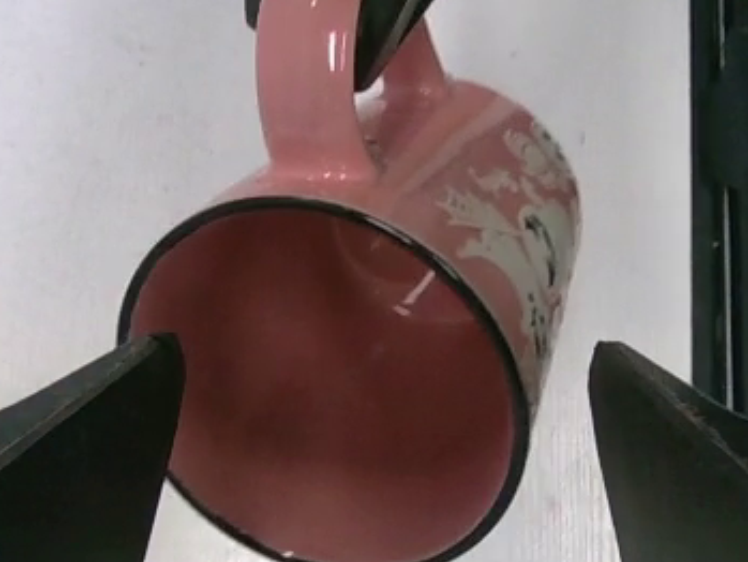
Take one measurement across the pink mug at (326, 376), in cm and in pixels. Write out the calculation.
True size ~ 12.1 cm
Endpoints: (249, 546), (462, 82)
Apparent size = sqrt((462 - 249)**2 + (546 - 82)**2) = 511 px
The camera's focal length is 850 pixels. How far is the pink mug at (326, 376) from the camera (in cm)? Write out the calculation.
Depth = focal length * true size / apparent size = 850 * 12.1 / 511 = 20.1 cm
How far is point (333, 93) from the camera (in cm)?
15.1
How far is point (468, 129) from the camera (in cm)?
19.4
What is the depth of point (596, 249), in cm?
42.3
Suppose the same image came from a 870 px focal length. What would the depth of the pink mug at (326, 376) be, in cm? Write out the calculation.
Depth = focal length * true size / apparent size = 870 * 12.1 / 511 = 20.6 cm
